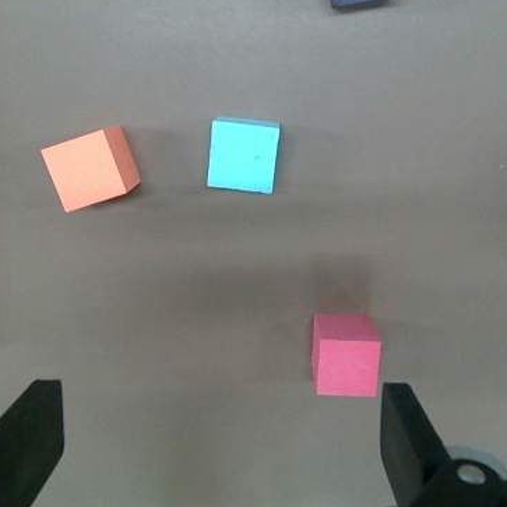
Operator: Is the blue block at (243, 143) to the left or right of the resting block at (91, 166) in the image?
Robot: Right
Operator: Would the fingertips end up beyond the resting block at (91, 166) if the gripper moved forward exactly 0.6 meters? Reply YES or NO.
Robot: YES
